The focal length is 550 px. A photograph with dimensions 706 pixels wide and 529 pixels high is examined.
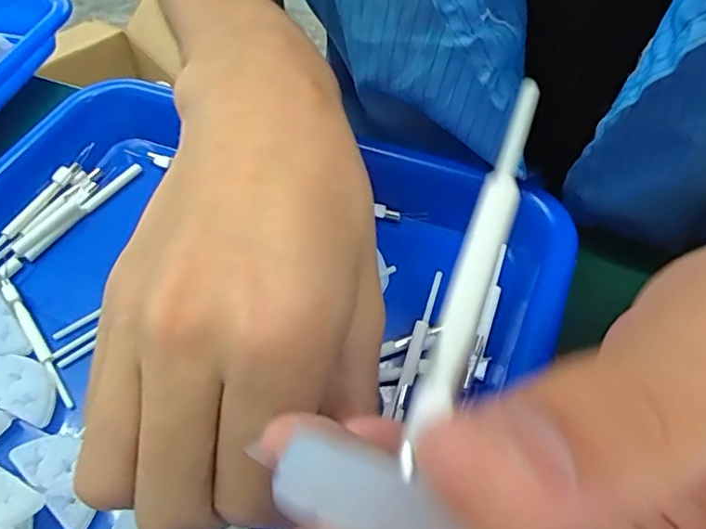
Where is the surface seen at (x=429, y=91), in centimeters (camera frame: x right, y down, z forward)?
(3.0, -6.7, 21.3)

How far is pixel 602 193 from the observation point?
224 mm

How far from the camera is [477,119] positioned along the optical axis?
0.215m

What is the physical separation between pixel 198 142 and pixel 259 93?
0.024m

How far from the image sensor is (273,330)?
0.411 ft

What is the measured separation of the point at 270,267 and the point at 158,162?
16.9 centimetres

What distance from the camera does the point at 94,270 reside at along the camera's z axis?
246 mm

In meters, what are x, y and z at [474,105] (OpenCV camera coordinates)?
(0.047, -0.061, 0.212)

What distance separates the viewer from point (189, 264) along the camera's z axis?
0.451 feet

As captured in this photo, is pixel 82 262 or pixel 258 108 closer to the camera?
pixel 258 108

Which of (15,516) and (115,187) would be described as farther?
(115,187)

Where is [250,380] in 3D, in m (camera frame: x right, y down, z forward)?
(-0.024, 0.027, 0.126)

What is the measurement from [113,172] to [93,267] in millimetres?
55

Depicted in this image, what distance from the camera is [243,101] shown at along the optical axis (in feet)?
0.547

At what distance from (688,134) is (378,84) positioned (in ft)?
0.375

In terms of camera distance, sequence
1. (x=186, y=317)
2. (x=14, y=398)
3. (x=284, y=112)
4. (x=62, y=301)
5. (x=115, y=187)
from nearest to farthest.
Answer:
(x=186, y=317), (x=284, y=112), (x=14, y=398), (x=62, y=301), (x=115, y=187)

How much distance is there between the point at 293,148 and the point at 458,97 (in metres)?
0.085

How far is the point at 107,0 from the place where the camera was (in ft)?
5.267

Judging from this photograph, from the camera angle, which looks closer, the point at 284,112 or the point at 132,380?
the point at 132,380

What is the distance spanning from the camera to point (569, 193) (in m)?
0.233

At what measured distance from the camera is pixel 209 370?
130 millimetres

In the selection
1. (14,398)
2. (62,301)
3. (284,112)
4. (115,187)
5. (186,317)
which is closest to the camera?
(186,317)
